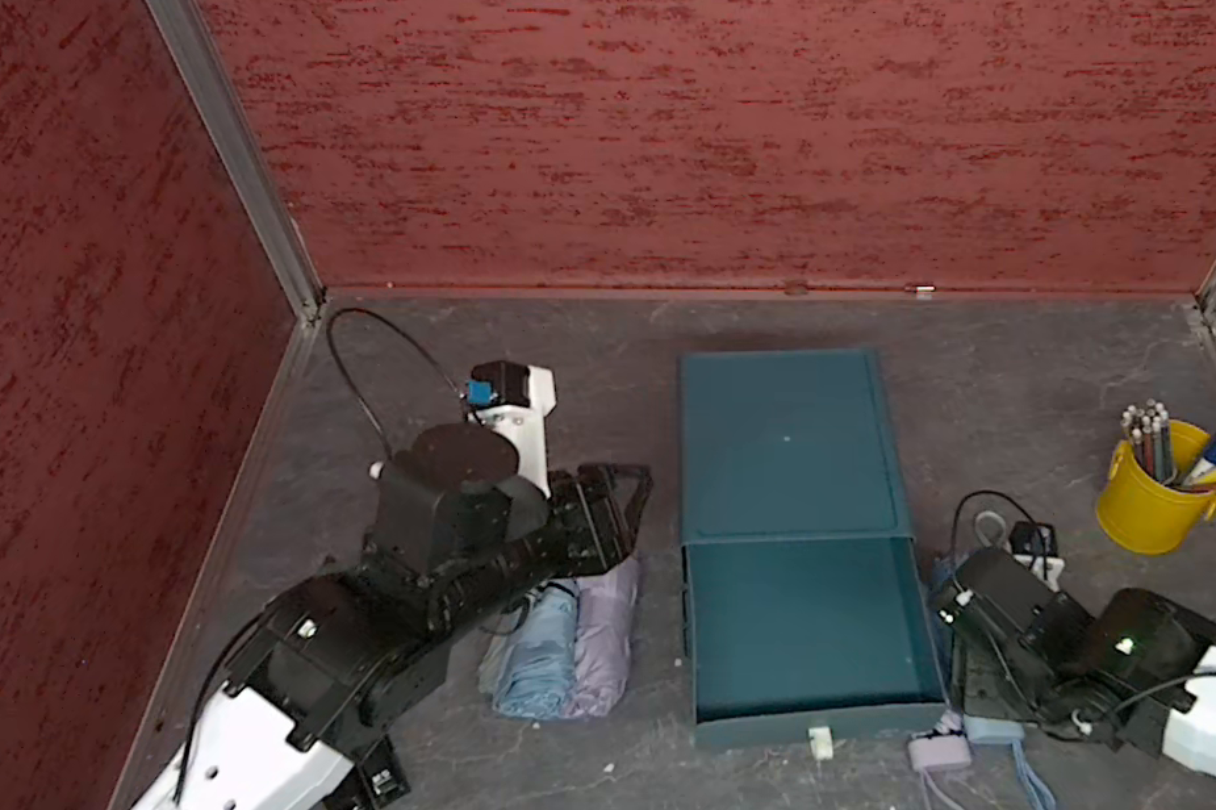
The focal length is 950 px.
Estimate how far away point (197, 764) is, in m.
0.44
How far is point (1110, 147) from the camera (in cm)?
109.6
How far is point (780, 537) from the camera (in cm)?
75.9
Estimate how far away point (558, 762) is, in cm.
86.3
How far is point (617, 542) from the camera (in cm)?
61.7
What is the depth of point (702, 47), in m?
0.99
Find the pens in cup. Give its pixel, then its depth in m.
(1148, 424), 0.894 m
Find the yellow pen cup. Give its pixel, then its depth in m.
(1149, 514), 0.951 m
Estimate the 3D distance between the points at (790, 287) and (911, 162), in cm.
23.9
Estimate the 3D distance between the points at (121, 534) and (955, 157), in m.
0.95
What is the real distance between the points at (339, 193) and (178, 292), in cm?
23.5
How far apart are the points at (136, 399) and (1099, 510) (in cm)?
98.3
